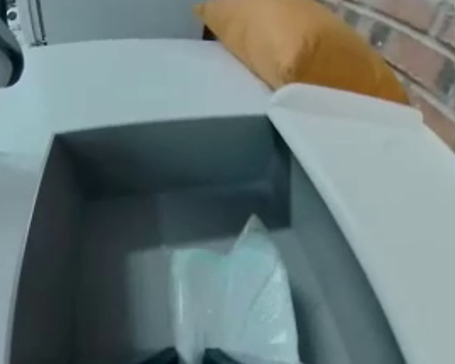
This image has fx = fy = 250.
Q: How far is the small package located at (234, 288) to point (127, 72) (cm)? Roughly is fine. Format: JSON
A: {"answer_cm": 34}
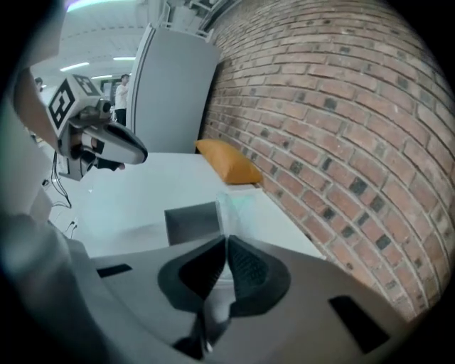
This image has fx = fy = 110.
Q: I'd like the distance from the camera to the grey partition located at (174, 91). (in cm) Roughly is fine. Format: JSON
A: {"answer_cm": 55}
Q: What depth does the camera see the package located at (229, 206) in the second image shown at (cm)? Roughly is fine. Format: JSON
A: {"answer_cm": 13}
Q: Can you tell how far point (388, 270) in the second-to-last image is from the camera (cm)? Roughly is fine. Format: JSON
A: {"answer_cm": 8}
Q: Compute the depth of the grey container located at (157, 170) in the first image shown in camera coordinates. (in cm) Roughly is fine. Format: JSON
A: {"answer_cm": 16}
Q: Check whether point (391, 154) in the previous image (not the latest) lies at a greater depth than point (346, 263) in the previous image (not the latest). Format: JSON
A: {"answer": true}
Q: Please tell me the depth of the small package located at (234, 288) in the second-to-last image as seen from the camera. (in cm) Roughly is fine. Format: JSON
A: {"answer_cm": 13}
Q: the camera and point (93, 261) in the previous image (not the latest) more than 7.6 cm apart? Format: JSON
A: {"answer": true}
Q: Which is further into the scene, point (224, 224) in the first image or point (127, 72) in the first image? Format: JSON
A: {"answer": "point (127, 72) in the first image"}
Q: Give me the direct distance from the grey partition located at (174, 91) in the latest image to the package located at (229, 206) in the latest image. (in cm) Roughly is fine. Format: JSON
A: {"answer_cm": 85}
